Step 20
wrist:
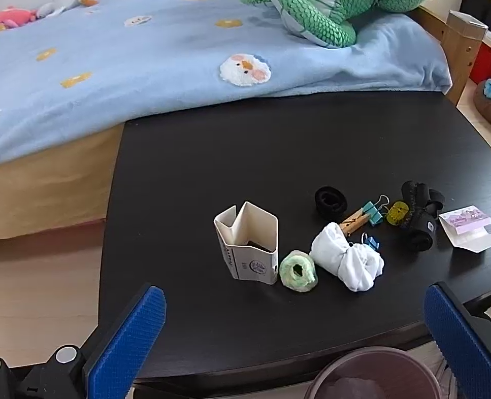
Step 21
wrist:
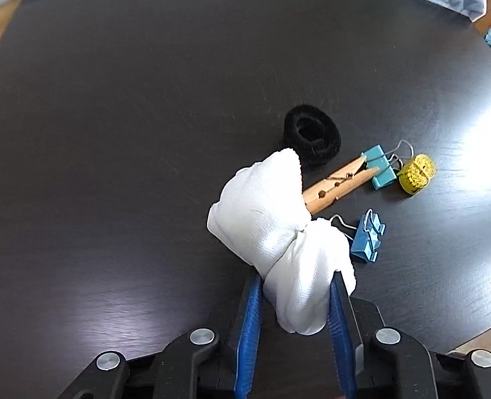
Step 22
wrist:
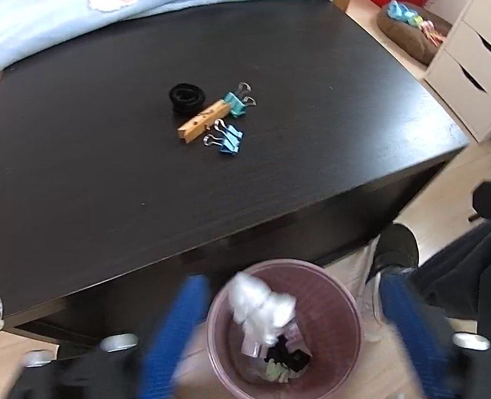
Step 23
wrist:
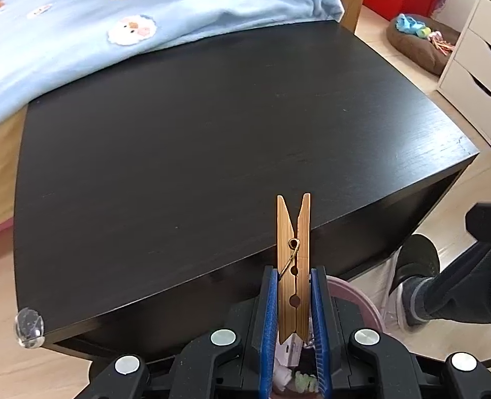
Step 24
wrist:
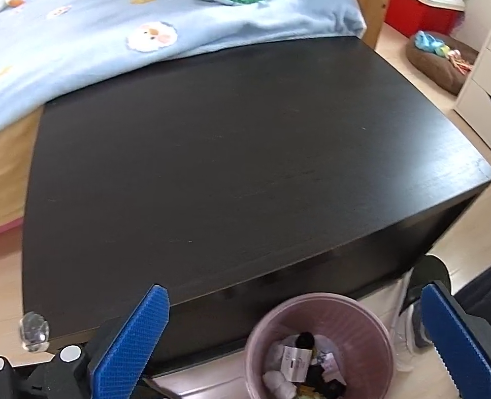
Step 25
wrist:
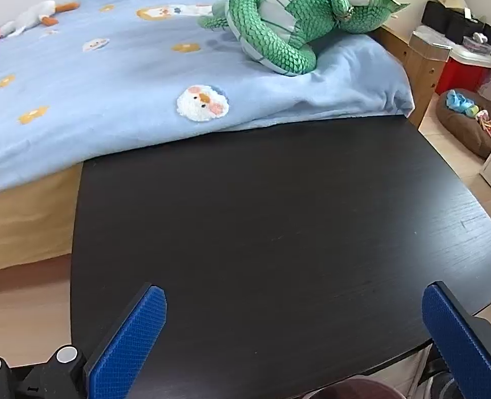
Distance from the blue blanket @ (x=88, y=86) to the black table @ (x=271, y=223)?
46.6 cm
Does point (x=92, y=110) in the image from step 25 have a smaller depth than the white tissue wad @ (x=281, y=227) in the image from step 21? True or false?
false
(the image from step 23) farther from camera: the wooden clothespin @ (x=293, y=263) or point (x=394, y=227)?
point (x=394, y=227)
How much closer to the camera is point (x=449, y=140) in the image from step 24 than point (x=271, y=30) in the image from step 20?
26.3 cm
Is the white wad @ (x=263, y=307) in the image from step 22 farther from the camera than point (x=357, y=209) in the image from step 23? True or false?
true
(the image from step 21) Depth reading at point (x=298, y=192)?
11.4 cm
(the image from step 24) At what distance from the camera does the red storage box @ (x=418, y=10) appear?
119.9 cm
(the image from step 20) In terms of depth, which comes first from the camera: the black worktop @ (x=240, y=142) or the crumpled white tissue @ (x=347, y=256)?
the crumpled white tissue
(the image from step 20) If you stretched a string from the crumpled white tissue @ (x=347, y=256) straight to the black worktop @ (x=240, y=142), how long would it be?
22.6 cm
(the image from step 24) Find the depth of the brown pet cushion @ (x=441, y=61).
107.0 cm
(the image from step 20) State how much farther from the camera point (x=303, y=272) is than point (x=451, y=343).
19.0 cm
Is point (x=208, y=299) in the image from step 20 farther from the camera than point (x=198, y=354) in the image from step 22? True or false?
false
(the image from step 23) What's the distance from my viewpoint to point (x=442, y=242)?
68.0 cm
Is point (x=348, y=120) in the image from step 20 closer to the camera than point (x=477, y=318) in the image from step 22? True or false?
false
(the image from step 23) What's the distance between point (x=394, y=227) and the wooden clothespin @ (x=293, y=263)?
44.8 cm
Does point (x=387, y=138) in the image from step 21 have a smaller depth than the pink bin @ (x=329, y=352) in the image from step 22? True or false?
true
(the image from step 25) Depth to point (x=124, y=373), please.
8.2 cm
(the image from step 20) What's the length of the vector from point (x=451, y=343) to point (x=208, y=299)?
23.9 cm
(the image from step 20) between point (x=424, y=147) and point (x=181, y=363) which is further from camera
point (x=424, y=147)
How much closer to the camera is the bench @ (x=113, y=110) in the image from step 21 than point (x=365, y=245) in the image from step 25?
16.9 cm
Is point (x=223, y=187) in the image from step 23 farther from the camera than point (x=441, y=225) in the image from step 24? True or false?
false
